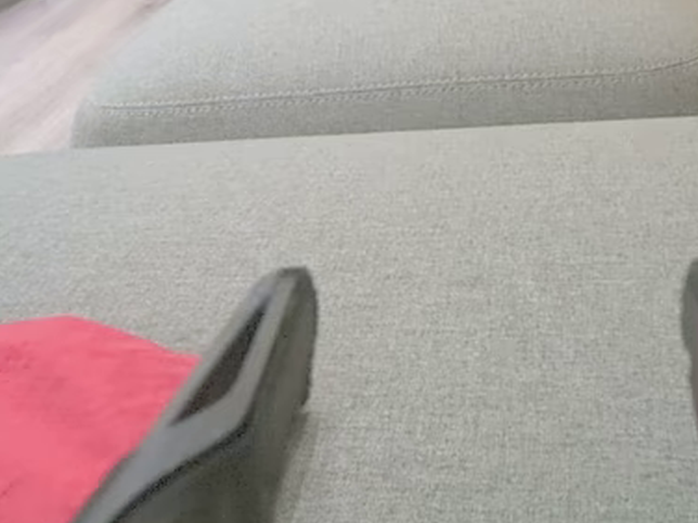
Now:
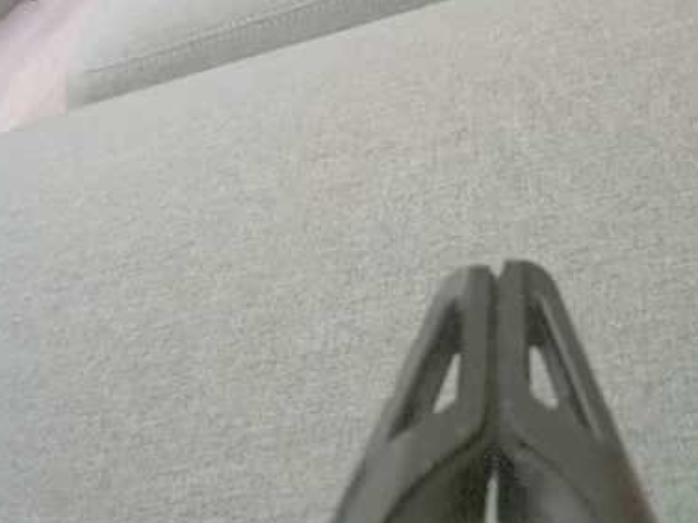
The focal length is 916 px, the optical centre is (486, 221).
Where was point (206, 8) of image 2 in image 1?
[234, 73]
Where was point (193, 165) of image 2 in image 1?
[213, 248]
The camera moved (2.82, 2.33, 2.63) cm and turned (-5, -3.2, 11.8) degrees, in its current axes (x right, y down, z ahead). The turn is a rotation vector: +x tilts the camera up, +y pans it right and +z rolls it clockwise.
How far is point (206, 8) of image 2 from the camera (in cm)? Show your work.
Match in image 1: (234, 73)
Lens distortion: small
With the camera's turn undone = (234, 73) rotated by (5, 3.2, -11.8) degrees = (251, 43)
Shift in x = 251 - 206 = 45 px
Pixels from centre = 251 - 486 = -235 px
Depth = (focal length · move right - pixels from centre · move ahead) / shift = (916 · 2.82 - (-235) · 2.63) / 45 = (2583.12 - (-618.05)) / 45 = 3201.17 / 45 = 71.1 cm
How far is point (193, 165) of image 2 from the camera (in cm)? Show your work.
Match in image 1: (213, 248)
Lens distortion: small
With the camera's turn undone = (213, 248) rotated by (5, 3.2, -11.8) degrees = (271, 218)
Shift in x = 271 - 193 = 78 px
Pixels from centre = 271 - 486 = -215 px
Depth = (focal length · move right - pixels from centre · move ahead) / shift = (916 · 2.82 - (-215) · 2.63) / 78 = (2583.12 - (-565.45)) / 78 = 3148.57 / 78 = 40.4 cm
